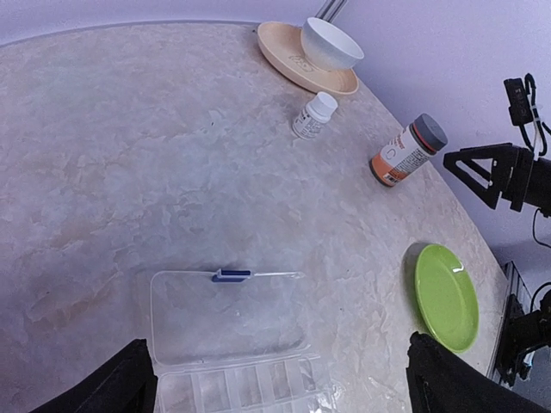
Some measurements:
Trimming a strip off just one side edge, which side, right or left, would you crop to cut out the small white bottle at [314, 115] but keep the lid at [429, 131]?
A: left B: right
Answer: A
Starting above the lid, does the gripper need to move left in the image to reach the small white bottle at [314, 115]?
A: yes B: no
Answer: A
With the lid in the right hand and the white bowl at [330, 49] in the left, each pinched across its width, which hand has the smaller gap between its fingers, right arm or left arm?
A: left arm B: right arm
Answer: B
If your backpack had only a little room left, which would be easier to squeeze in: the lid or the white bowl at [330, 49]?
A: the lid B: the white bowl
Answer: A
